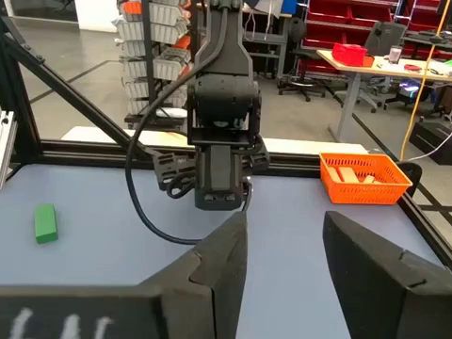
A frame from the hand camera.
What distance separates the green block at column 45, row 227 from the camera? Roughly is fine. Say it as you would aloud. Four hundred twenty-five millimetres
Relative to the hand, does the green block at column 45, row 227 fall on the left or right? Left
